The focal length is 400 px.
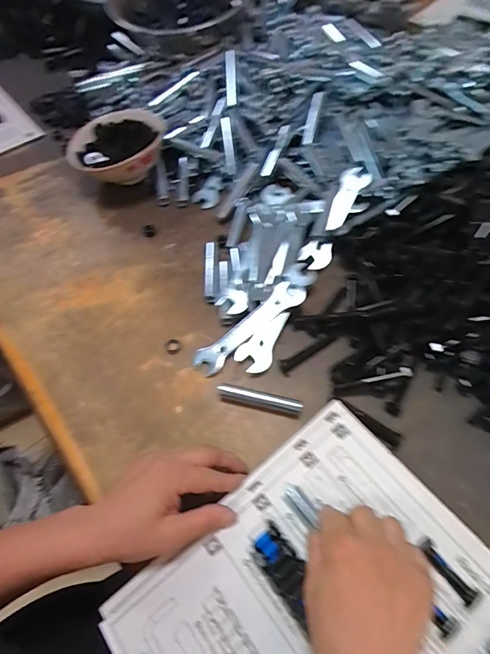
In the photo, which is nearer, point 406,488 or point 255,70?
point 406,488

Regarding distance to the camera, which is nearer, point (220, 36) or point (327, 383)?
point (327, 383)

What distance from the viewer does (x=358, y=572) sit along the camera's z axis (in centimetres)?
26.7

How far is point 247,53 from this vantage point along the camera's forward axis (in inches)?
27.11

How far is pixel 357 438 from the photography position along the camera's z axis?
1.297 ft

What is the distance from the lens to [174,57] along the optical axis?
28.56 inches

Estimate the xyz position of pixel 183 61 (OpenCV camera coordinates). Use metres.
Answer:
(-0.104, -0.450, 0.685)

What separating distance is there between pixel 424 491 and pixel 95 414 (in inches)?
13.21

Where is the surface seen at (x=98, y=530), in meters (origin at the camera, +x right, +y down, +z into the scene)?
(-0.118, 0.163, 0.323)

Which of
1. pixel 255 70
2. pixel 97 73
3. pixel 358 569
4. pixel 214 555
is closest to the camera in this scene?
pixel 358 569

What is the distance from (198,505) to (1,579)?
15.5cm

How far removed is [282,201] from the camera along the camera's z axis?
0.57 meters

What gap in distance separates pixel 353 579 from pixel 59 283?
1.532 feet

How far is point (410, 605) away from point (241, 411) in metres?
0.23

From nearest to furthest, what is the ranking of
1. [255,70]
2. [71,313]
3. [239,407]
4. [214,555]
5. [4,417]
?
[214,555] → [239,407] → [71,313] → [255,70] → [4,417]

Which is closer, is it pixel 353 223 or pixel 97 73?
pixel 353 223

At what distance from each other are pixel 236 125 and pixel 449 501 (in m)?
0.59

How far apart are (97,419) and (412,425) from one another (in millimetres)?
334

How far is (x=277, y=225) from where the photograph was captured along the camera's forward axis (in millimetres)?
535

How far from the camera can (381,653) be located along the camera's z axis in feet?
0.80

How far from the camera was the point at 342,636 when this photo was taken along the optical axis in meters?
0.25

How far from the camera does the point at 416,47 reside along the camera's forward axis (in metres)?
0.68

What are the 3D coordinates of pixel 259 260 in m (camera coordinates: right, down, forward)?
(0.019, -0.085, 0.512)
